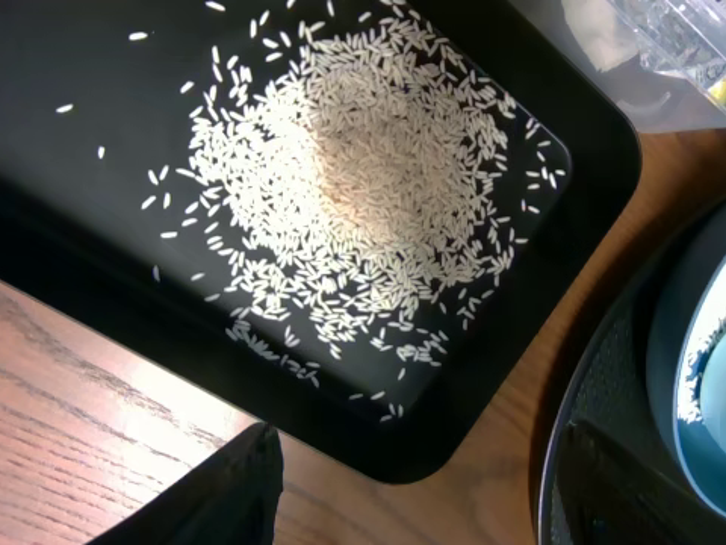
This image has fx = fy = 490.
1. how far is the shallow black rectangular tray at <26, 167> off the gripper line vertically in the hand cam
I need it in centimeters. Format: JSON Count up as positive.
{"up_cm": 2.5}
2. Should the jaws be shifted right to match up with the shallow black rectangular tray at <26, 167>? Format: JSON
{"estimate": false}
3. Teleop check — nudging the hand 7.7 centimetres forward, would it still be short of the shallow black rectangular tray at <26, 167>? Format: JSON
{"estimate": true}
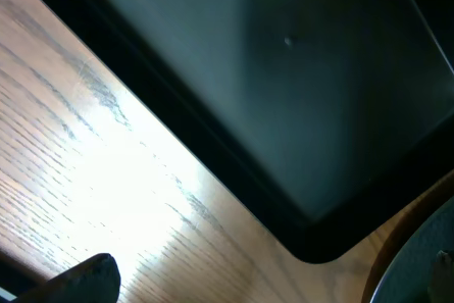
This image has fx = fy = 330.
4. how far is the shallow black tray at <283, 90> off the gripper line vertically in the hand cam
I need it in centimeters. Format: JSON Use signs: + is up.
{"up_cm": 0.7}
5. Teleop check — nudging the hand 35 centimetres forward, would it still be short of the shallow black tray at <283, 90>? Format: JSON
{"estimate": false}
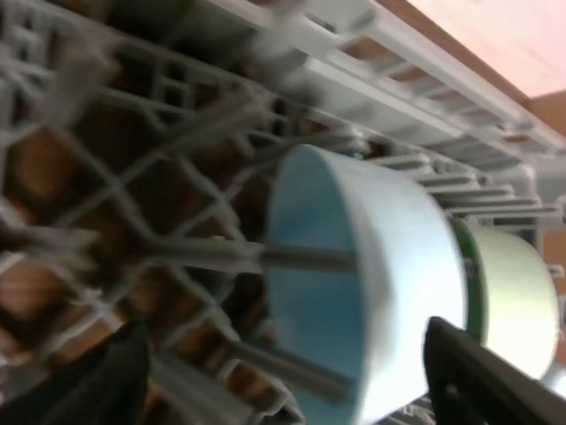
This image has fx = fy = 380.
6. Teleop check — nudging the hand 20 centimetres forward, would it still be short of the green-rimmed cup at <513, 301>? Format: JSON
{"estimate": false}
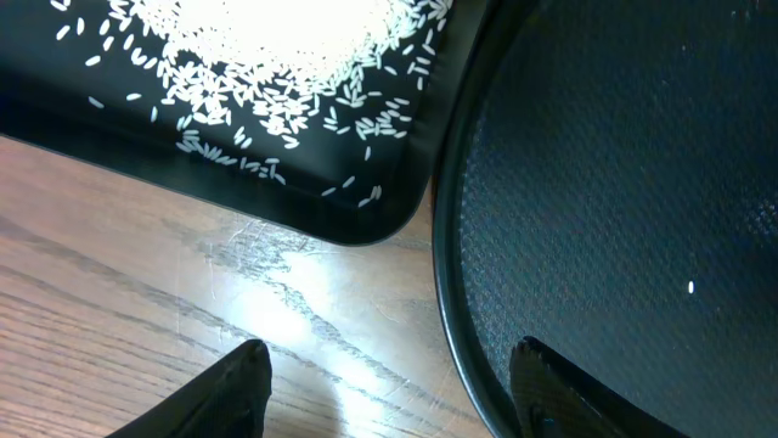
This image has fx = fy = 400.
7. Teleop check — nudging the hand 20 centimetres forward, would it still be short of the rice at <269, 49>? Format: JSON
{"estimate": false}
